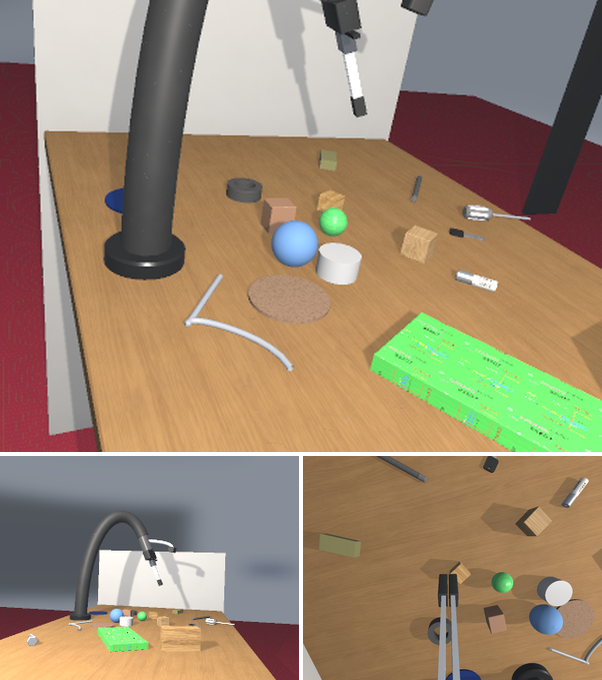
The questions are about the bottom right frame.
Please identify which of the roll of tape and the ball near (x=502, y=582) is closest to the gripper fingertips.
the ball

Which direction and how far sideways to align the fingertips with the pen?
left: 7.2cm

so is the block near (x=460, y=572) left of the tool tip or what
no

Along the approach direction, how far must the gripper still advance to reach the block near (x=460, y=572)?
about 10.3cm

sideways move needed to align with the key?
right: 7.7cm

